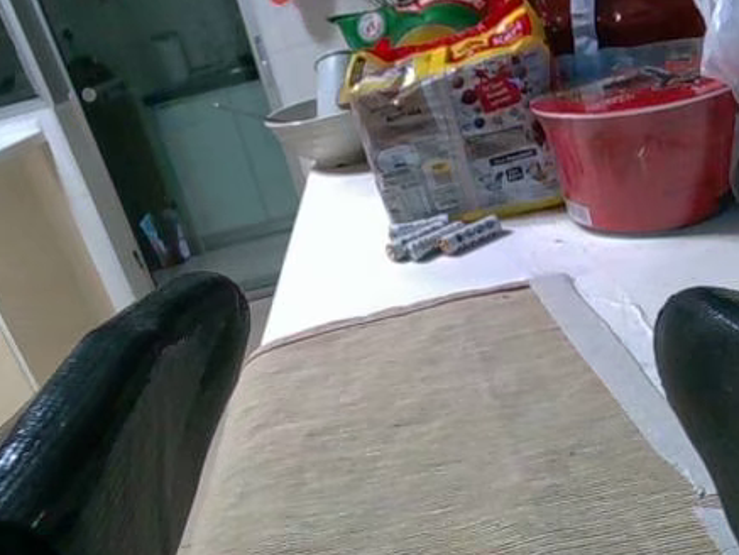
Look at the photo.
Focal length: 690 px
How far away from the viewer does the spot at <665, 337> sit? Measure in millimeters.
Around 100 millimeters.
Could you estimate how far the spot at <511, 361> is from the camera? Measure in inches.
Around 12.8 inches.
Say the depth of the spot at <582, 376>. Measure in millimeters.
Around 300 millimeters.
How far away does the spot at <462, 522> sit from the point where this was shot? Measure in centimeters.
Around 24.2 centimeters.
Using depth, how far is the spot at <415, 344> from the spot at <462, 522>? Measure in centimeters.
Around 13.3 centimeters.
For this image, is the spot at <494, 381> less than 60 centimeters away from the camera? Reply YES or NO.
YES.
